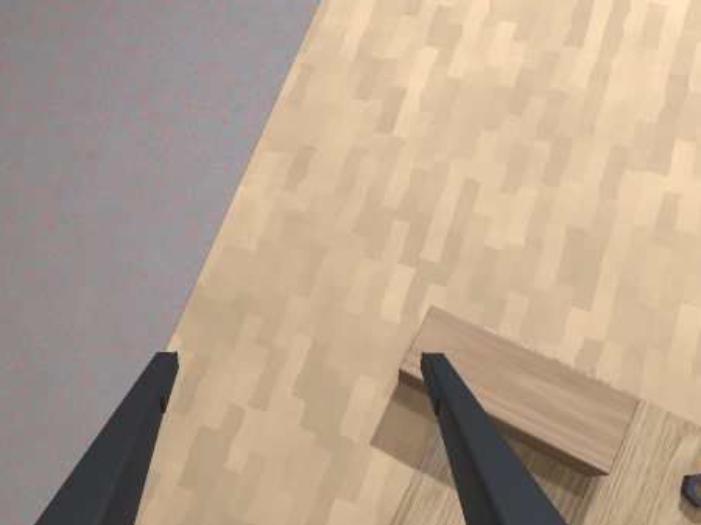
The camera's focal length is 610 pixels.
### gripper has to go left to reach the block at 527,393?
nope

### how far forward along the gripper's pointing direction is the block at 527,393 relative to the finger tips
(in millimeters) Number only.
177

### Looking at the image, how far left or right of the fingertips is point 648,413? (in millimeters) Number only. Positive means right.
239

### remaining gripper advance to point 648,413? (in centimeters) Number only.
19.6

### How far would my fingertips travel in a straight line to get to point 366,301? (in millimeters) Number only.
309

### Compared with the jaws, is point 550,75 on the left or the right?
right

